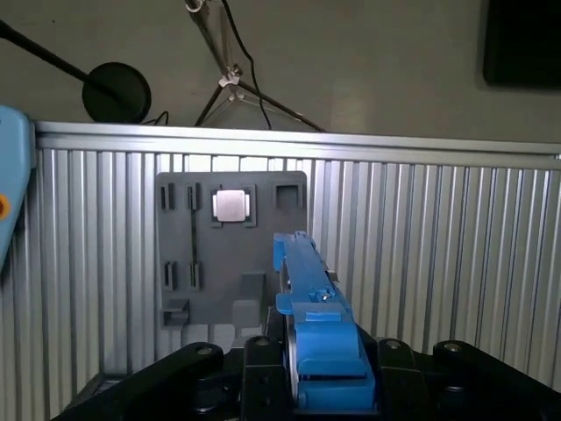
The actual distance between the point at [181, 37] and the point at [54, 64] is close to 50.3 centimetres.
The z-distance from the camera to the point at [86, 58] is 127.1 centimetres.
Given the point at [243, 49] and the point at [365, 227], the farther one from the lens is the point at [243, 49].
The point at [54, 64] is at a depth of 90.5 centimetres.
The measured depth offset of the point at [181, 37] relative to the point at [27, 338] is 77.0 centimetres.
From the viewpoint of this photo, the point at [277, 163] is 48.5 centimetres away.
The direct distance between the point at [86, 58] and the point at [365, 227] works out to 128.8 centimetres.
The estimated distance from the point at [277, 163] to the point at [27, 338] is 44.3 centimetres.
